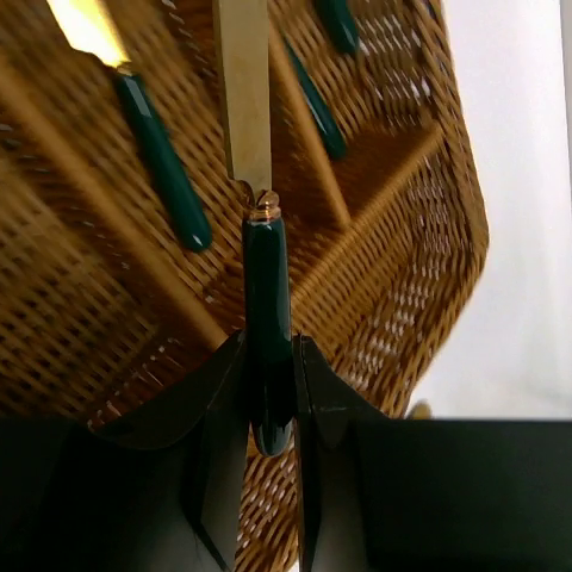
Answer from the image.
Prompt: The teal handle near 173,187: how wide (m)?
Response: That'd be about 0.014 metres.

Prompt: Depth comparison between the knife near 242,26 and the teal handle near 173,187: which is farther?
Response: The teal handle sits farther back.

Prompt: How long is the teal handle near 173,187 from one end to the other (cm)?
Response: I'd guess 8.1 centimetres.

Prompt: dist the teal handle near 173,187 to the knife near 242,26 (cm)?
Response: Looks like 12.4 centimetres.

